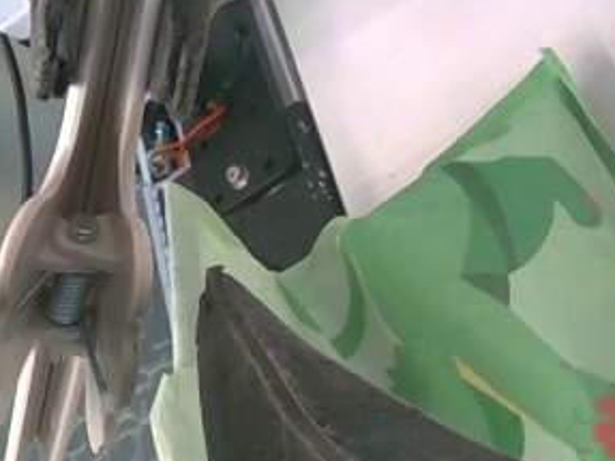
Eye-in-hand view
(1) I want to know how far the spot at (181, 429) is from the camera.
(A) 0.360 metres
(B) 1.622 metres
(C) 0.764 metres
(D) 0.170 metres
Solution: (A)
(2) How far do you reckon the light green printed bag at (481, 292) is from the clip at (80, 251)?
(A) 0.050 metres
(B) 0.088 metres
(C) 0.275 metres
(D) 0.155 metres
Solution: (C)
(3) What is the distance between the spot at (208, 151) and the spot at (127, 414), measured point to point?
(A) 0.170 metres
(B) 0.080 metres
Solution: (A)
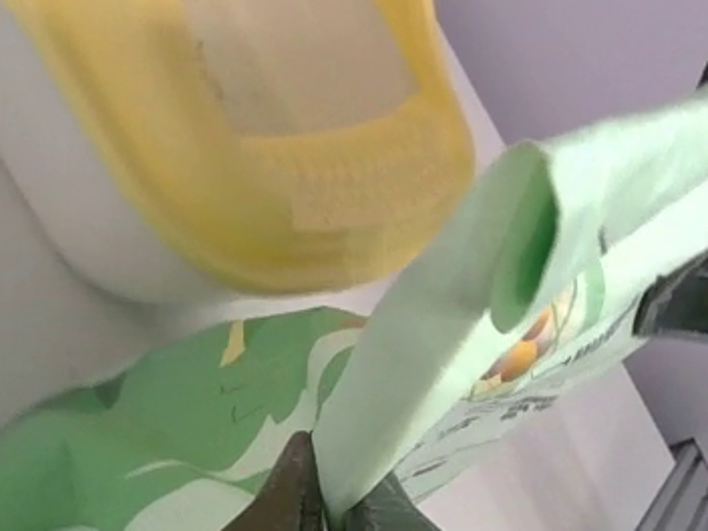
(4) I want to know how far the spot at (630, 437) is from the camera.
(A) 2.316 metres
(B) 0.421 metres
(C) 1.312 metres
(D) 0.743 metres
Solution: (D)
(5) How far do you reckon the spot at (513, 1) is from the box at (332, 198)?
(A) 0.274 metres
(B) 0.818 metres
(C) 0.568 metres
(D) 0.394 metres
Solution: (C)
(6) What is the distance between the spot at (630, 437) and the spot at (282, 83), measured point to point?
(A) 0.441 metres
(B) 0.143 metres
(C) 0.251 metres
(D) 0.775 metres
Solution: (A)
